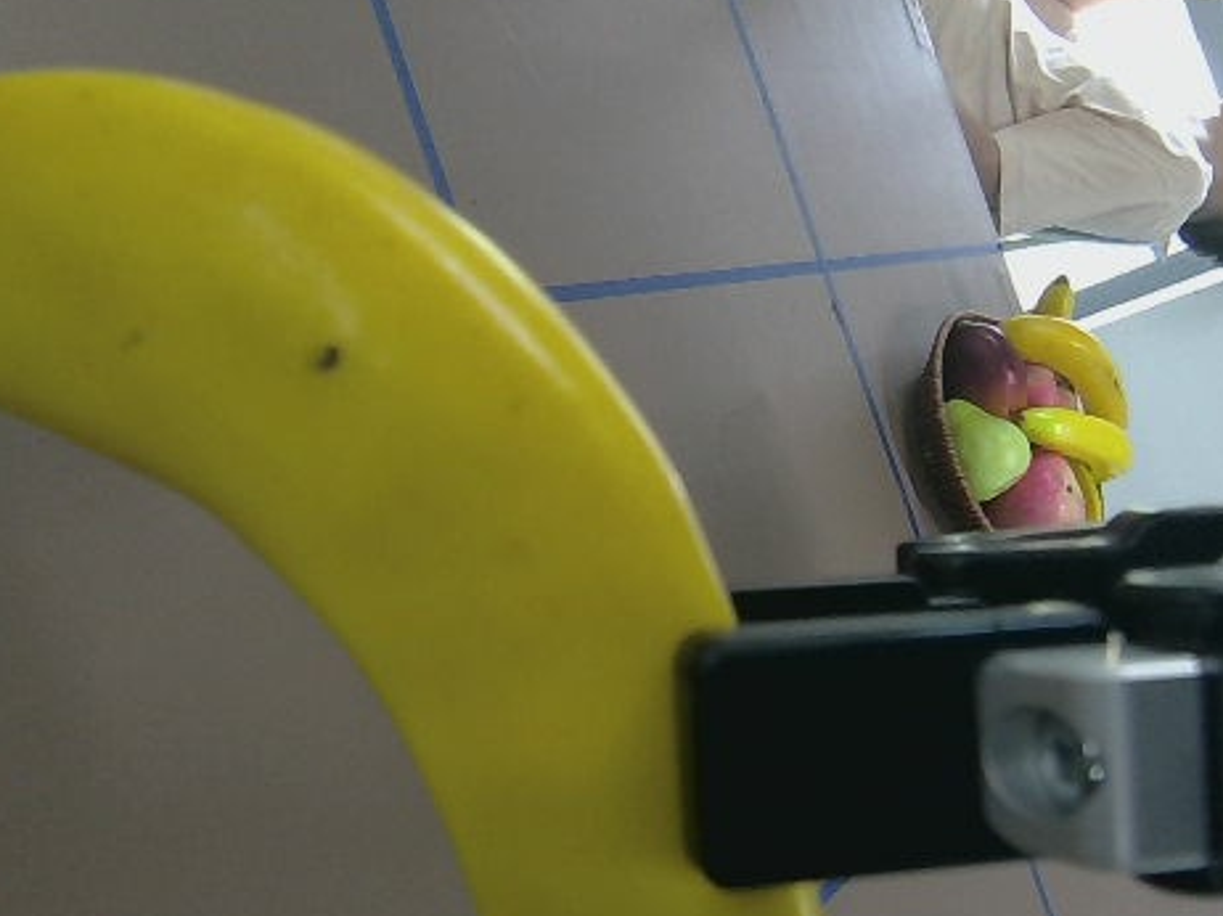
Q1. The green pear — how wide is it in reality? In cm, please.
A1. 5.3 cm

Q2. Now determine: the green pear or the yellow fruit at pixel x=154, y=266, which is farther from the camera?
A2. The green pear

